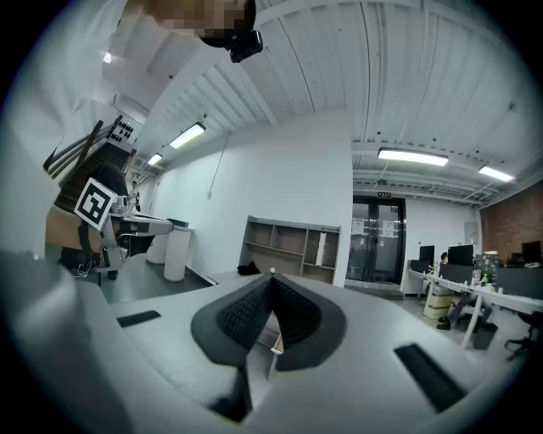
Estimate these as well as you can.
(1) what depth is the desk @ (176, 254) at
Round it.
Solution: About 140 cm
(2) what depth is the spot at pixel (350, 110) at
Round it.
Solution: About 132 cm
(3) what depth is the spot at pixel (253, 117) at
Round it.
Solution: About 185 cm
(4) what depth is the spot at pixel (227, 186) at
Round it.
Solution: About 178 cm
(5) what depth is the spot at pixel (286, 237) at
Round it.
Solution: About 122 cm
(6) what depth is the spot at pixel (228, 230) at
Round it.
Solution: About 156 cm
